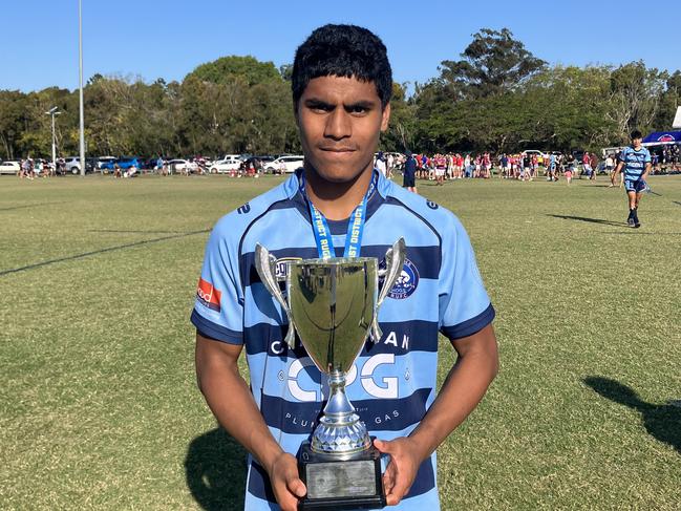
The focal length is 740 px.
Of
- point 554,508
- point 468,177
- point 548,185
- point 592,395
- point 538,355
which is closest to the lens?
point 554,508

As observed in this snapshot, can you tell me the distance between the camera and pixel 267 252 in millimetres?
1596

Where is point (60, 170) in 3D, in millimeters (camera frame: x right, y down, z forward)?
(-24796, -7522, 65438)

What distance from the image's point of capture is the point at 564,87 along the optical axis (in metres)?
72.0

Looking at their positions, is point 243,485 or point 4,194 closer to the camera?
point 243,485

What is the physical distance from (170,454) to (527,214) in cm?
1629

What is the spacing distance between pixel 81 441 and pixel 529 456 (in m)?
2.61

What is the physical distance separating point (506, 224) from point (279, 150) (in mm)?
58924

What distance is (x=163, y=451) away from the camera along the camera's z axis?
14.0 feet

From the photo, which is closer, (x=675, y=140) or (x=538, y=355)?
(x=538, y=355)

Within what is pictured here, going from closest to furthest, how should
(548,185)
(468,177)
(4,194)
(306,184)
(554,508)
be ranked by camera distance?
(306,184) → (554,508) → (4,194) → (548,185) → (468,177)

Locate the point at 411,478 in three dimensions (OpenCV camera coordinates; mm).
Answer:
(147, 460, 1521)

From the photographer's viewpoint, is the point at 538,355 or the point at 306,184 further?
the point at 538,355

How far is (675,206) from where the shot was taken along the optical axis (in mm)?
21688

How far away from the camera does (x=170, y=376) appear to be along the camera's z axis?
18.2 feet

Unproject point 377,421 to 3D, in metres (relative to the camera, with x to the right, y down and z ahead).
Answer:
(0.09, 0.40, 1.78)

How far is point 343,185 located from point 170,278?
834cm

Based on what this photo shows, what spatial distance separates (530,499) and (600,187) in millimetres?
32438

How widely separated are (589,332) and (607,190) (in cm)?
2603

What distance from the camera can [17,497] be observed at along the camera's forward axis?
3723mm

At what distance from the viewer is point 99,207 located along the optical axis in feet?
77.7

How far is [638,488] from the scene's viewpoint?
3758mm

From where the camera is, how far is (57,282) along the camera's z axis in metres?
9.59
